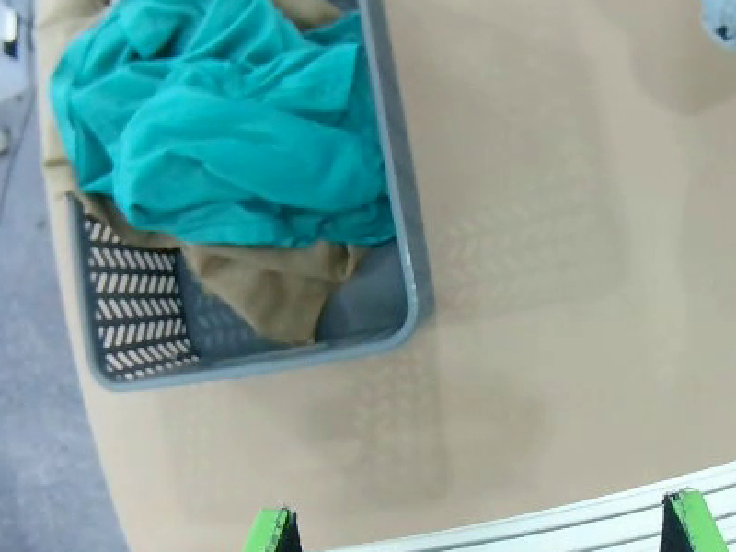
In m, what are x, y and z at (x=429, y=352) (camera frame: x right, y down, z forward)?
(0.045, 0.056, 0.489)

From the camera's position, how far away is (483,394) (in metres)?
0.479

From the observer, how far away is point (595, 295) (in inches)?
18.10

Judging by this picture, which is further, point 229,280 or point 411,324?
point 229,280

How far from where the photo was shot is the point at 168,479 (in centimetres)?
54.3

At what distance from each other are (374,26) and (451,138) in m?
0.118

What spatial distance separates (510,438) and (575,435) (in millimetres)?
47

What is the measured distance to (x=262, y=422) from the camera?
522 mm

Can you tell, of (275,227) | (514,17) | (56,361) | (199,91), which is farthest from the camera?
(56,361)

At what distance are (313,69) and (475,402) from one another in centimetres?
26.2

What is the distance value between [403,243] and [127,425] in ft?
1.090

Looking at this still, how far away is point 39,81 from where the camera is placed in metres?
0.442

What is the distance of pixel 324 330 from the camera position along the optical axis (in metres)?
0.505

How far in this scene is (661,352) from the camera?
447 mm

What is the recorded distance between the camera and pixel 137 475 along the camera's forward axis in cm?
55.2

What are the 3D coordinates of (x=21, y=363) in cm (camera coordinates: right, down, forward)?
(-95.3, 22.9, 165.9)

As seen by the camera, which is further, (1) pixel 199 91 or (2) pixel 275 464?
(2) pixel 275 464
